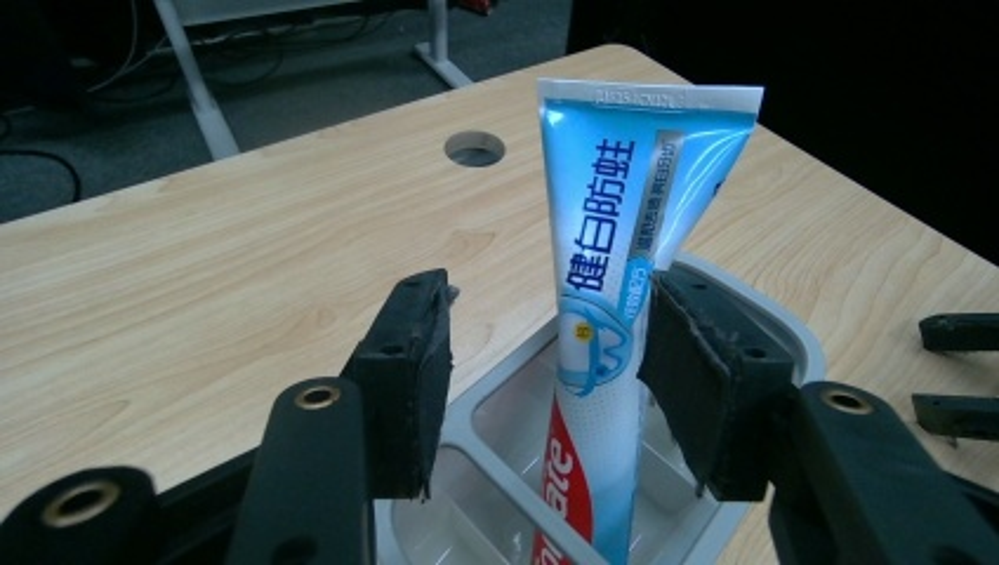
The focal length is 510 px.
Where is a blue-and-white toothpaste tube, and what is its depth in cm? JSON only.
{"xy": [644, 142], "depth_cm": 13.6}
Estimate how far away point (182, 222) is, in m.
0.342
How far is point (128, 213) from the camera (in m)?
0.343
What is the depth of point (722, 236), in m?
0.370
